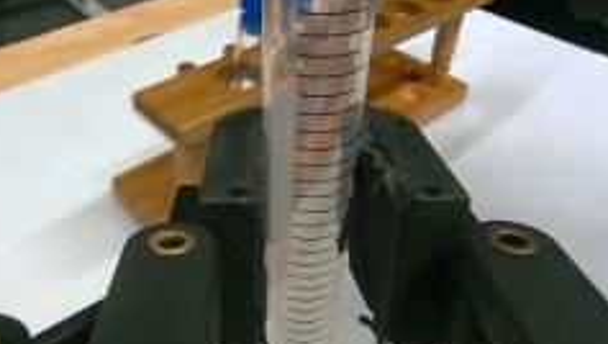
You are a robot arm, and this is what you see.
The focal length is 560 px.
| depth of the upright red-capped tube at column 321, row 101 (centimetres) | 8 |
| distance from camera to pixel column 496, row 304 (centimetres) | 7 |
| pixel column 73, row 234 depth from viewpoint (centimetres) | 28 |
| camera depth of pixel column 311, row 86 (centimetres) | 8 |
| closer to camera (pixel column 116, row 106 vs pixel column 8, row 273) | pixel column 8, row 273 |
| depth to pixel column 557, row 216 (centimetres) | 32 |
